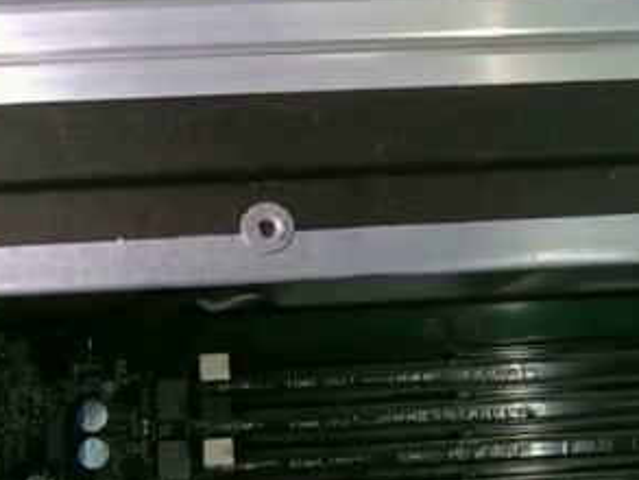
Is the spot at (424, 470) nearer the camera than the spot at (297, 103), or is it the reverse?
The spot at (297, 103) is the nearer one.

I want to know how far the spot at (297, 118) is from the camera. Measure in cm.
8.5 cm, roughly.

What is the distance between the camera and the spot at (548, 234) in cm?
It's roughly 8.8 cm from the lens.

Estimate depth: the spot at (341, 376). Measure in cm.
Its depth is about 23.0 cm.

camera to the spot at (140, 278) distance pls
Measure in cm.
Depth: 8.1 cm.

